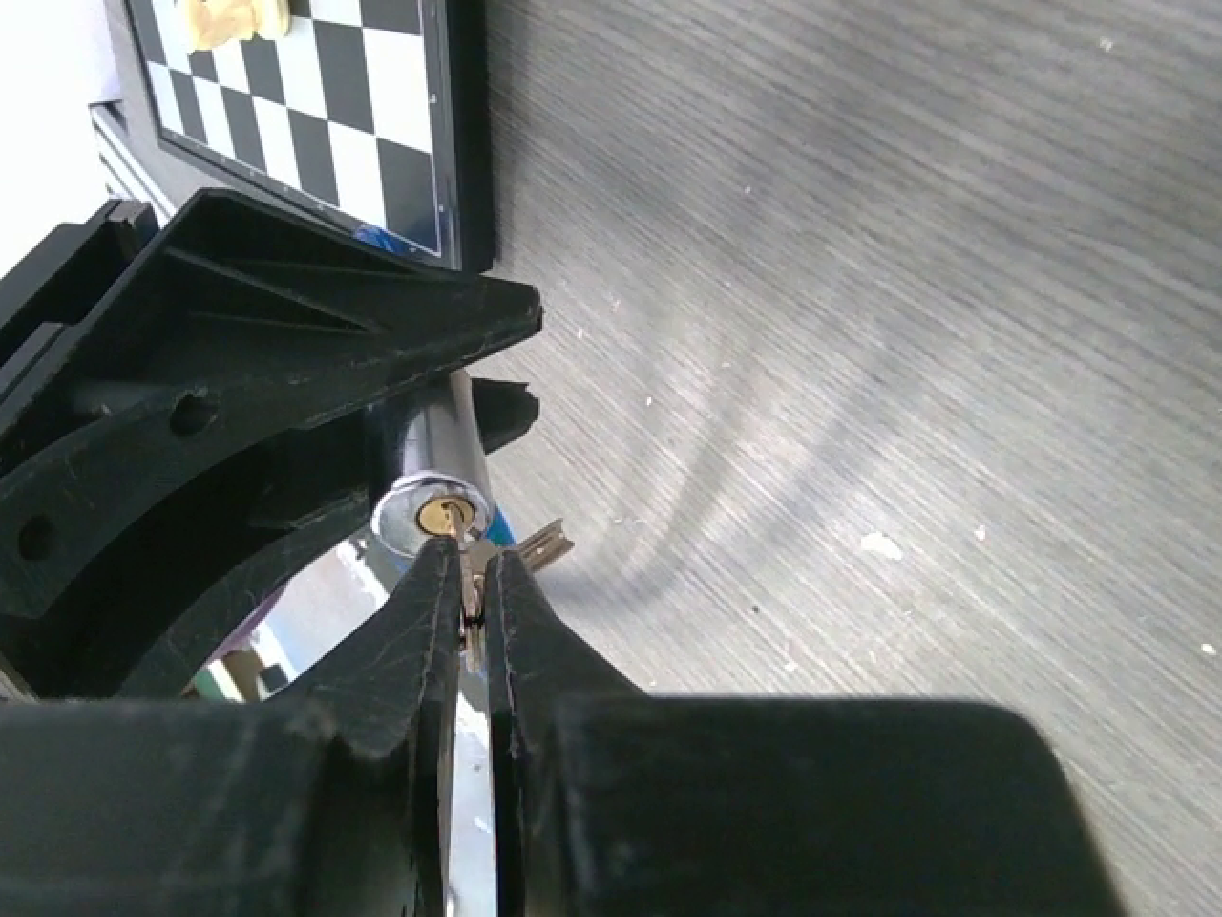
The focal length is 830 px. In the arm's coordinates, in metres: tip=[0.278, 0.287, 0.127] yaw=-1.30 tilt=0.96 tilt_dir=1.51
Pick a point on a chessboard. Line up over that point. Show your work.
Chessboard: at (327, 119)
Where the gripper would land: (842, 376)
Gap right in the picture ≈ -0.217 m
Gap up in the picture ≈ 0.024 m
Picture right, in the arm's axes = (cos(yaw), sin(yaw)) = (cos(-1.30), sin(-1.30)) = (0.267, -0.964)
Picture up, in the arm's axes = (-sin(yaw), cos(yaw)) = (0.964, 0.267)
Move = gap right × picture right + gap up × picture up = -0.217 × (0.267, -0.964) + 0.024 × (0.964, 0.267) = (-0.035, 0.216) m
New position = tip + move = (0.278, 0.287) + (-0.035, 0.216) = (0.243, 0.503) m
Length of the move = √((-0.035)² + 0.216²) = 0.219 m
Lined up before moving (within 0.02 m)? 0.219 ≥ 0.02, so no
